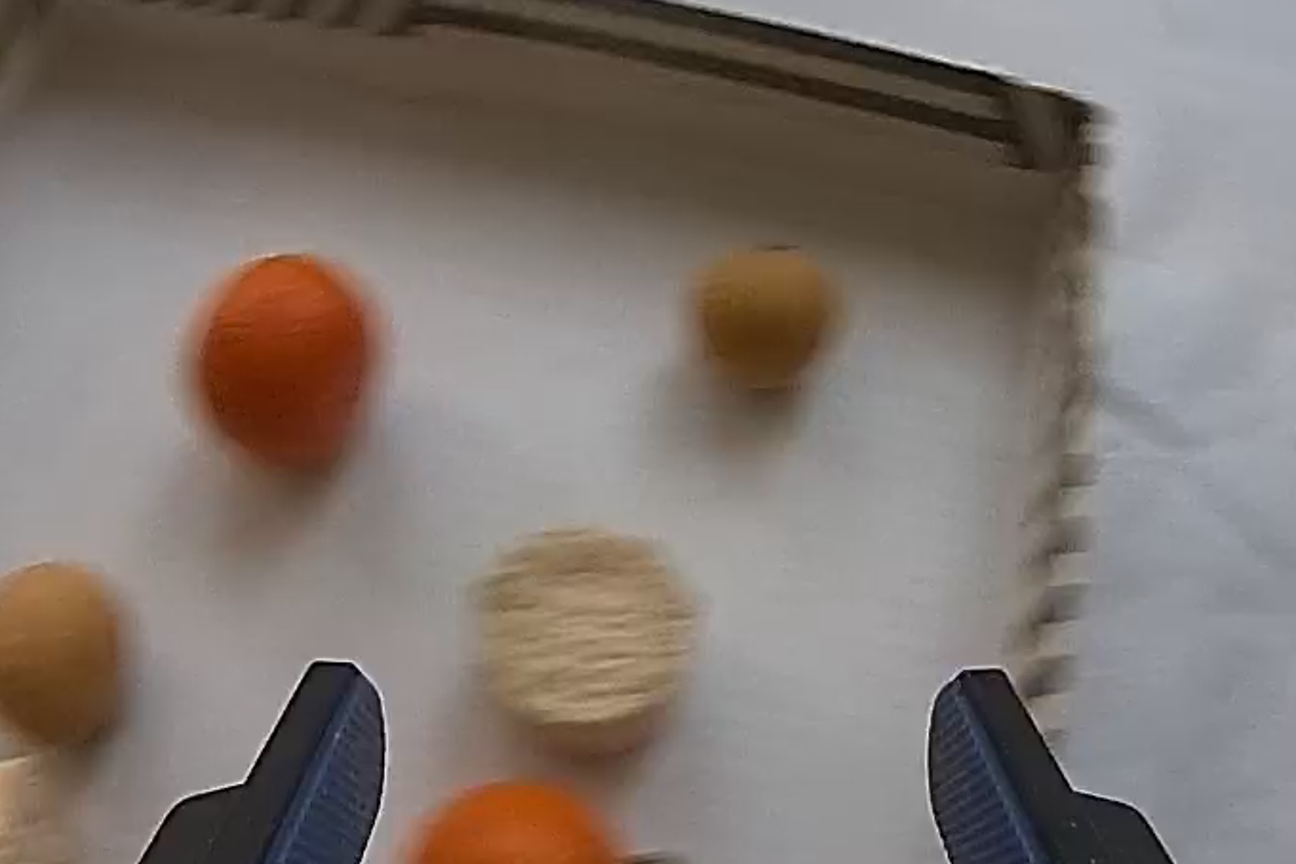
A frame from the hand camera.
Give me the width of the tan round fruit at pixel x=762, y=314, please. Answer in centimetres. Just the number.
2.4
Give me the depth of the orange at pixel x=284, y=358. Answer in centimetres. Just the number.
17.0
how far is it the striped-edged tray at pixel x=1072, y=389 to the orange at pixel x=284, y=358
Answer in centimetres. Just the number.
11.8
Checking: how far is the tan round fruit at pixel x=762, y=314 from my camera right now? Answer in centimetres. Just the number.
18.5
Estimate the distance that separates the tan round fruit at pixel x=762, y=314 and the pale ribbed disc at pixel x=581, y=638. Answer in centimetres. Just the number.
5.9
